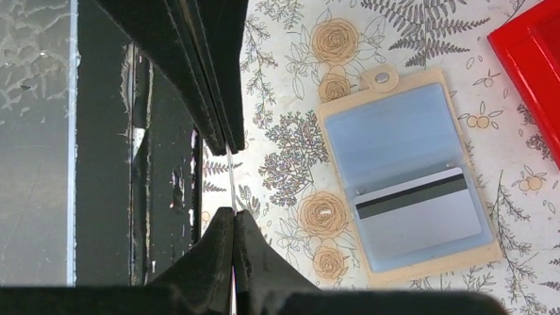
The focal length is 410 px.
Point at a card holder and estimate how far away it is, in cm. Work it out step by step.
Pixel: (390, 124)
Edges: (373, 70), (437, 272)
Span in the image = √((437 − 373)² + (272 − 70)²) = 212 px
Physical span ≈ 17.2 cm
Distance from the camera = focal length × physical span / span in the image = 410 × 17.2 / 212 = 33.3 cm
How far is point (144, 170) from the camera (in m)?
0.382
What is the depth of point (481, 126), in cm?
32.3
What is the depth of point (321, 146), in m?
0.349
